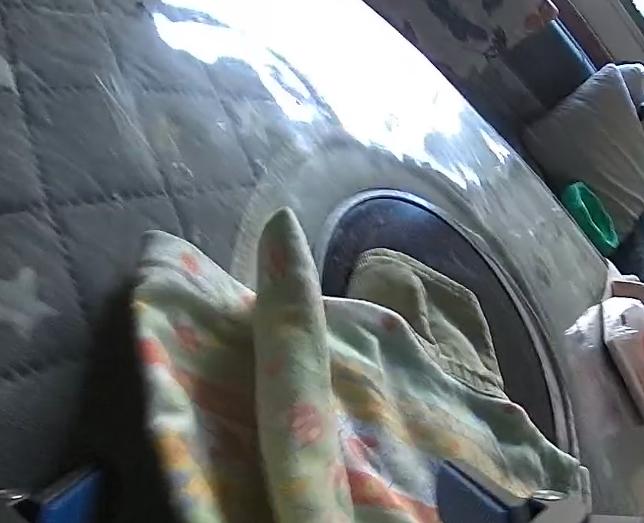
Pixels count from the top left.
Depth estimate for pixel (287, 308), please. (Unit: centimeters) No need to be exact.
~18 cm.
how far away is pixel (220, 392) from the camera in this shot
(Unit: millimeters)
~171 mm.
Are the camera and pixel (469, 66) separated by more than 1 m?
Yes.
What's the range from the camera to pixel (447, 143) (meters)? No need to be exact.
~0.47 m.
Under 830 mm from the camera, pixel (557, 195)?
No.
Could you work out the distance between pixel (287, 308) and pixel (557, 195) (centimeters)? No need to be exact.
~191 cm.
